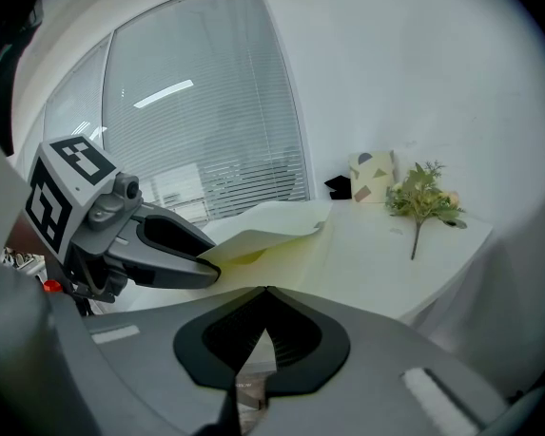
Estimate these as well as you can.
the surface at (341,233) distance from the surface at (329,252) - 8.3 cm.
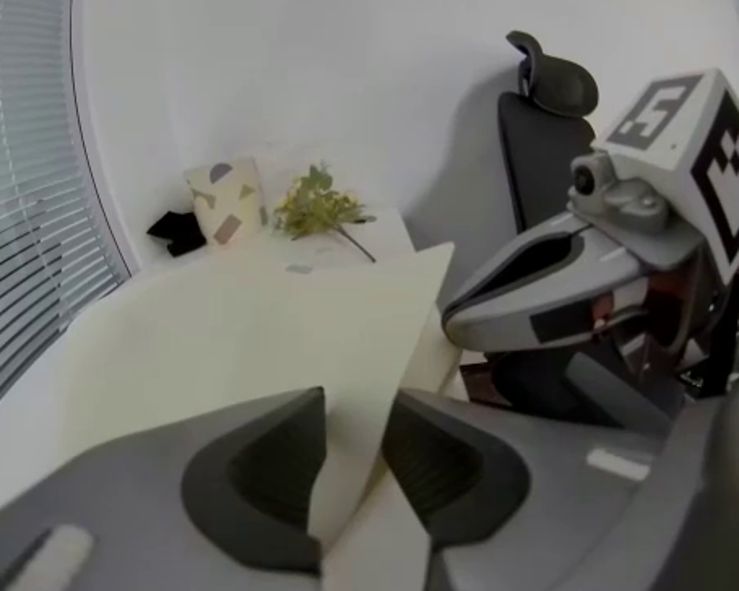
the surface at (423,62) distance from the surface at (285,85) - 33.1 cm.
